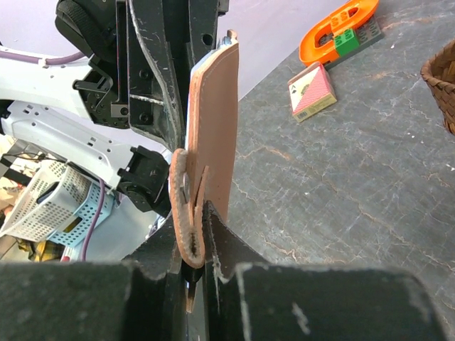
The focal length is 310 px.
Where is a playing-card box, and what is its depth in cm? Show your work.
Pixel: (312, 91)
Opposite edges: (291, 101), (328, 80)
Span in pixels = sqrt((328 - 291)^2 + (101 - 80)^2) = 43 px
True span ≈ 6.4 cm
Depth = focal length * true span / span in pixels = 310 * 6.4 / 43 = 46.1 cm
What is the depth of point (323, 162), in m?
0.41
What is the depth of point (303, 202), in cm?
39.1
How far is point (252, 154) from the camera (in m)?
0.54
